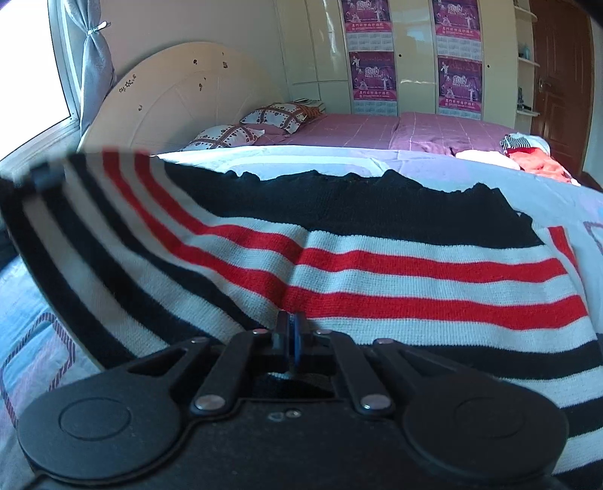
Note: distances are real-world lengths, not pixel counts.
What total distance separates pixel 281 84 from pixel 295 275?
2.59 meters

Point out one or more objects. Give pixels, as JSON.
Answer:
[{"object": "light blue bedspread", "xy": [558, 196]}, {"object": "pink bed", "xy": [396, 128]}]

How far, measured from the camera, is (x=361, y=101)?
2209mm

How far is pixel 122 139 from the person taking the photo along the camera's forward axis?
1.02m

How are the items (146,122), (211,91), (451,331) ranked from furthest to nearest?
(211,91) → (146,122) → (451,331)

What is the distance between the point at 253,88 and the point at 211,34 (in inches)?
21.74

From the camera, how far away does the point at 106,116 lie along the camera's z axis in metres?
0.91

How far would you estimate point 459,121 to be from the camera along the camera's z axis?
4.687 feet

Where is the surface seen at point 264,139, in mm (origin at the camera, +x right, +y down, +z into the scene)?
(-163, -624, 1374)

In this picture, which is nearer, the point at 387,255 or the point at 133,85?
the point at 387,255

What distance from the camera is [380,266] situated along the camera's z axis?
177 mm

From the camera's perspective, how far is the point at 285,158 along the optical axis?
1.317ft

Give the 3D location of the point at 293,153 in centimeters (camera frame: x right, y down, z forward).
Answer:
(-0.5, -16.5, 42.0)

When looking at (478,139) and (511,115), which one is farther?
(511,115)

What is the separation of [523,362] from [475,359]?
0.103ft

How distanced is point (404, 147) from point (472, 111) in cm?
156.5

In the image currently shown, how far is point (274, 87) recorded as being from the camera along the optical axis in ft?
6.76

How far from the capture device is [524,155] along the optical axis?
88.7cm
